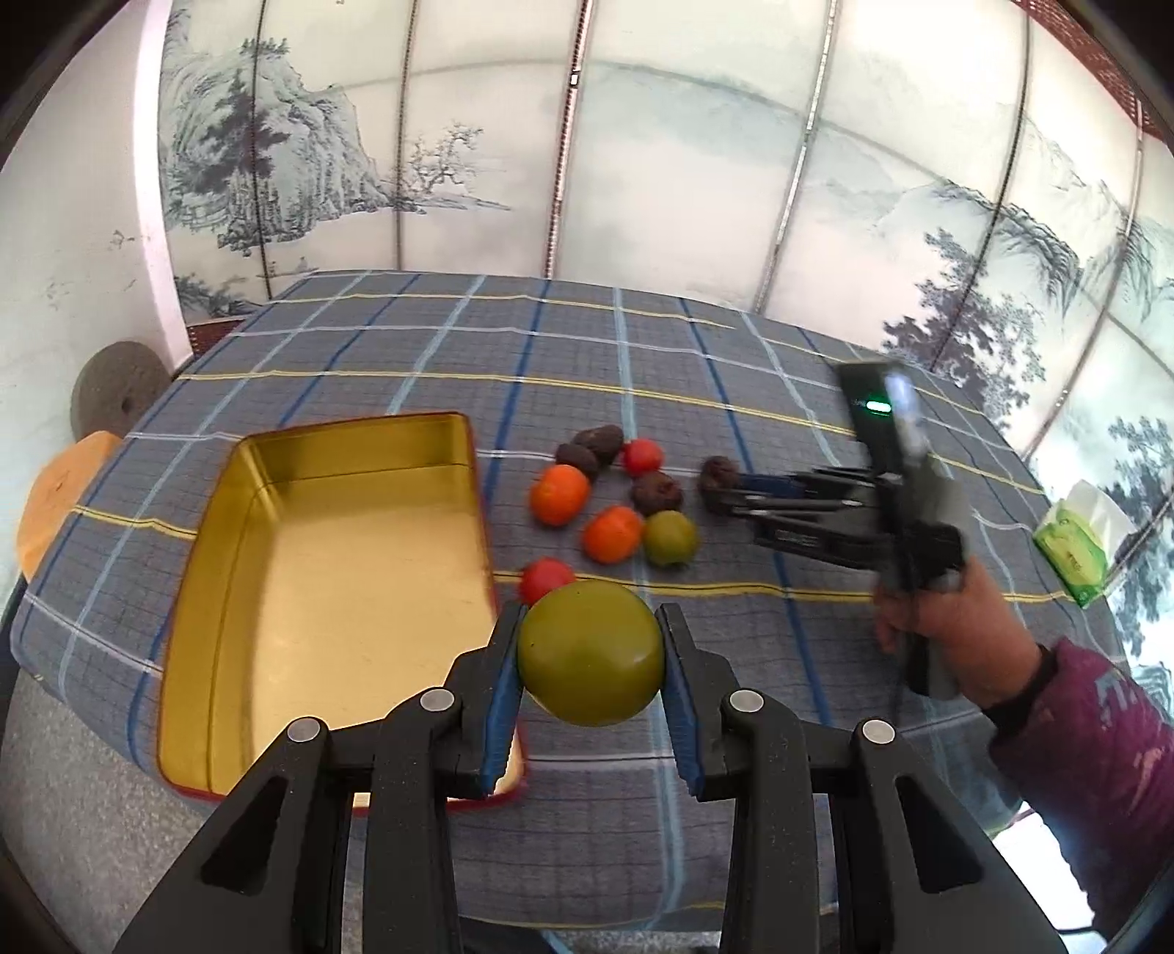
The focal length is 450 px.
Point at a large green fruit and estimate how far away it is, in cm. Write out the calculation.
Position in the image: (588, 641)
Opposite edges: (517, 653), (663, 653)
Span in the image = 663 - 517 = 146 px
Actual span: about 3.3 cm
Depth = focal length * actual span / span in the image = 450 * 3.3 / 146 = 10.2 cm
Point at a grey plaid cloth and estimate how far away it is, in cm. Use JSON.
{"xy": [605, 839], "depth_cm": 16.3}
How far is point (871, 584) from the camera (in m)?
0.293
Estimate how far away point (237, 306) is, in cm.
108.5
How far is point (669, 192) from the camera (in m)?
0.776
